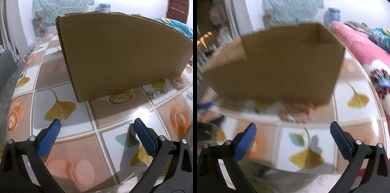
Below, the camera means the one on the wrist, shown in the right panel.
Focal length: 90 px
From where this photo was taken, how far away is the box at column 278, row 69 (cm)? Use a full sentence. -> The distance from the camera to the box at column 278, row 69 is 10.2 cm.
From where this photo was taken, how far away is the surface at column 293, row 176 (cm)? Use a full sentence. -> The distance from the camera to the surface at column 293, row 176 is 9.7 cm.
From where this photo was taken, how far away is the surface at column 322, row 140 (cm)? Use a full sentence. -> The distance from the camera to the surface at column 322, row 140 is 12.5 cm.
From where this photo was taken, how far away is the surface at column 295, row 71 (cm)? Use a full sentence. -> The distance from the camera to the surface at column 295, row 71 is 10.1 cm.
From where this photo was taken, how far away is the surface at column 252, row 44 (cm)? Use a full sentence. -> The distance from the camera to the surface at column 252, row 44 is 28.7 cm.
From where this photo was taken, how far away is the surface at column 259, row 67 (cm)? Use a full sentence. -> The distance from the camera to the surface at column 259, row 67 is 10.2 cm.
